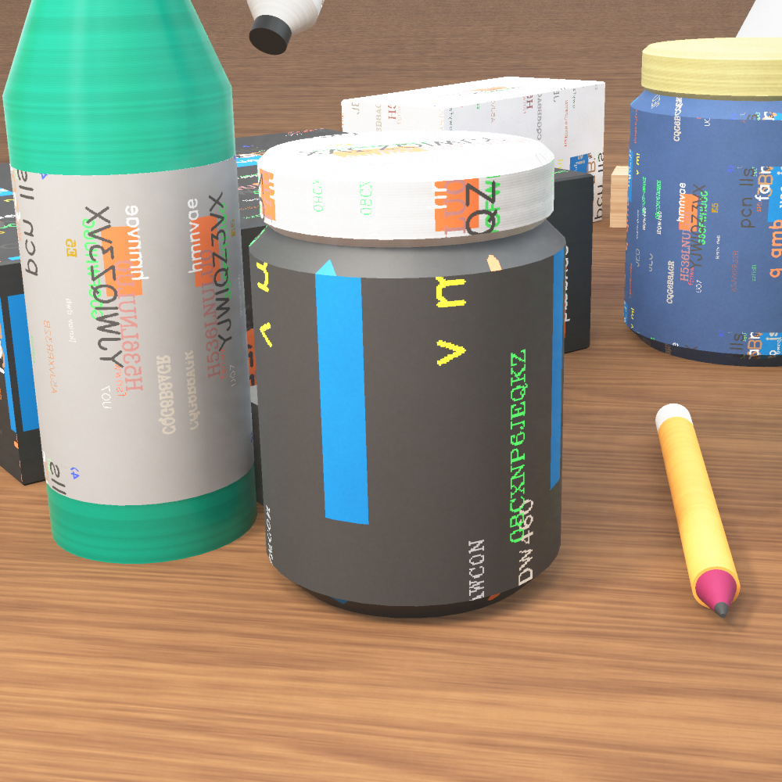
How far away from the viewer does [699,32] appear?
212.8cm

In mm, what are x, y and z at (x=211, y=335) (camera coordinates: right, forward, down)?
(-41, 307, -13)

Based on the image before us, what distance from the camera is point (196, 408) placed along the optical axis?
1.011ft

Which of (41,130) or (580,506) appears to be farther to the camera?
(580,506)

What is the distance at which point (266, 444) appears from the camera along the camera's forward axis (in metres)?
0.29

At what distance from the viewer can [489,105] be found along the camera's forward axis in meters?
0.60

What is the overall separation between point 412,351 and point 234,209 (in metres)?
0.07

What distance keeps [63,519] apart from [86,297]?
5.8 centimetres

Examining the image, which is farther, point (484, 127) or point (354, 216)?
point (484, 127)

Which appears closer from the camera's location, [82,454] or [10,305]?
[82,454]

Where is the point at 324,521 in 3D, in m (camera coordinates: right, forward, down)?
(-0.014, 0.278, 0.027)

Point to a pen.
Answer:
[697, 512]

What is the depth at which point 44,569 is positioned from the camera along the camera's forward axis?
313mm

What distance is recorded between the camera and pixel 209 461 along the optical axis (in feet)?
1.03

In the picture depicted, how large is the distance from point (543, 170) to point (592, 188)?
19.2 centimetres

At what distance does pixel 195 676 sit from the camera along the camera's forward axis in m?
0.27

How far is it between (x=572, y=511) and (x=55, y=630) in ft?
0.43

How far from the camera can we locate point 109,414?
303mm
